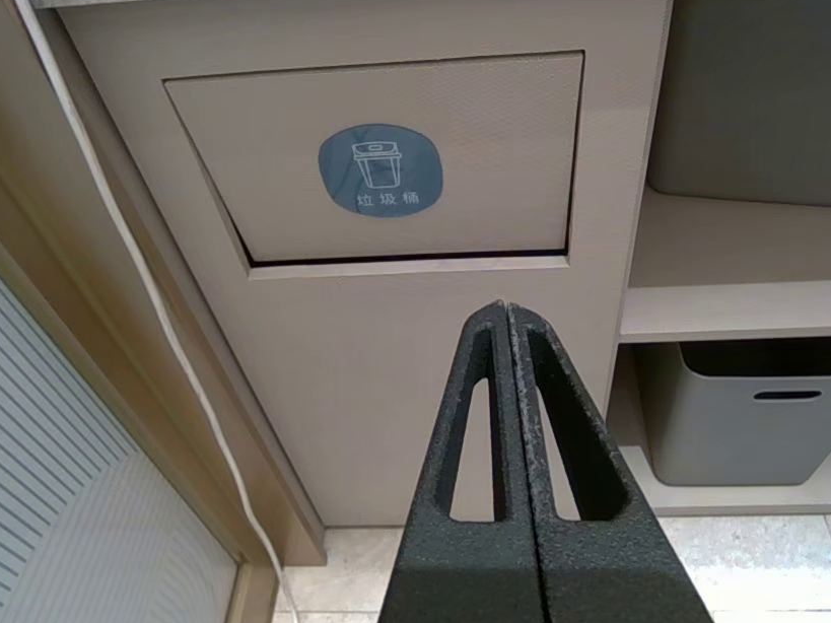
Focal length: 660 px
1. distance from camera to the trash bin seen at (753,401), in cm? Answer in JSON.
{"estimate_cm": 82.8}
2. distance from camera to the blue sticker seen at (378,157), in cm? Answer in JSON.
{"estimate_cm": 53.2}
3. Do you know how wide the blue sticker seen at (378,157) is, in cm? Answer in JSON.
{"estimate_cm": 10.0}
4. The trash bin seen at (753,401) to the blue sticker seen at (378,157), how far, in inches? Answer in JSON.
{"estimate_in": 22.6}
